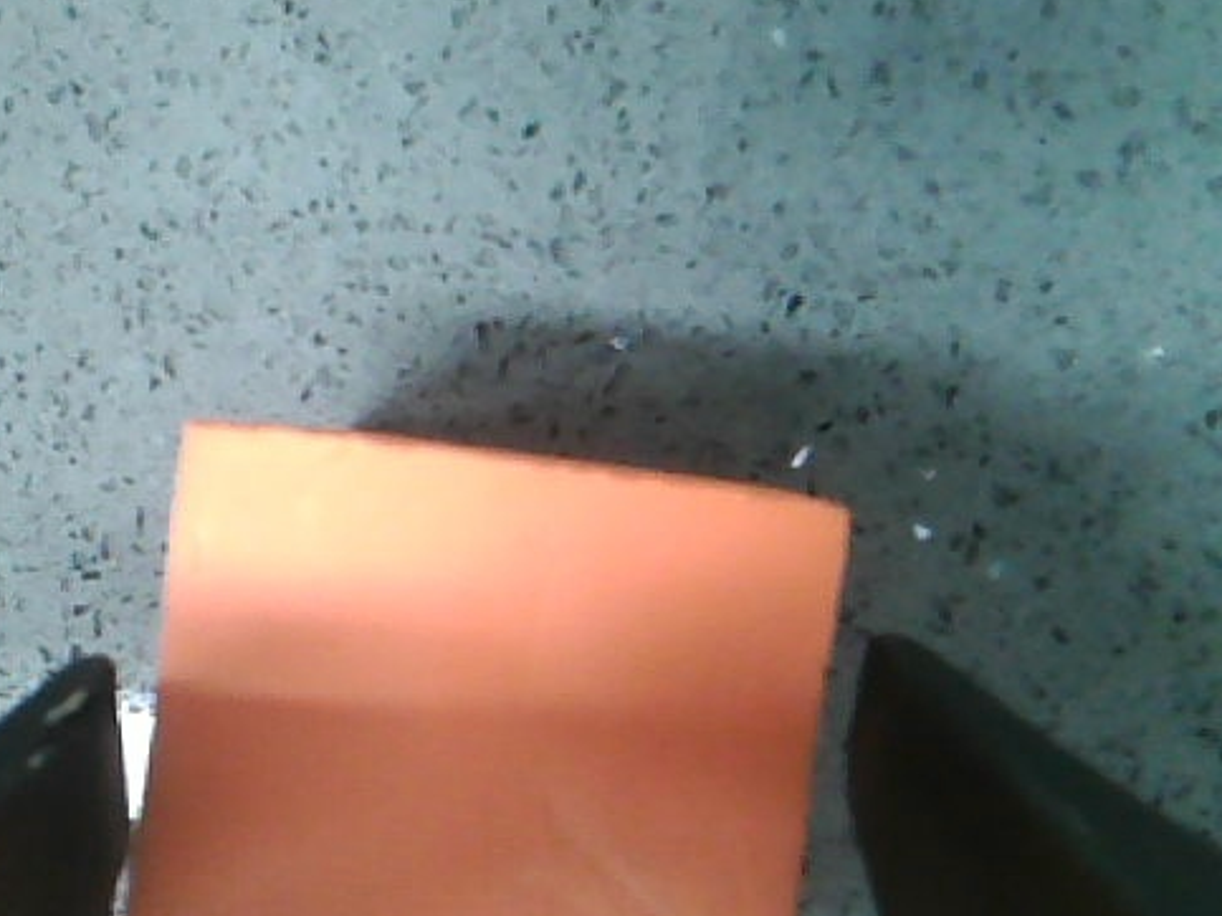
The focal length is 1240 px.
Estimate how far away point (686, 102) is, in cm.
16.9
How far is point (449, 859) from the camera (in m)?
0.108
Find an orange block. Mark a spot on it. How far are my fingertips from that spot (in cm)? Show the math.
Where the fingertips would meet: at (516, 742), depth ≈ 11.7 cm
Orange block: at (484, 757), depth ≈ 10.8 cm
Forward = object depth - fingertip depth = 10.8 - 11.7 = -0.9 cm
Right of the fingertips ≈ -0.3 cm
Down from the fingertips ≈ -0.1 cm
Total distance = √(forward² + right² + down²) = √((-0.9)² + (-0.3)² + (-0.1)²) = 1.0 cm
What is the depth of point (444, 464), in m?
0.110
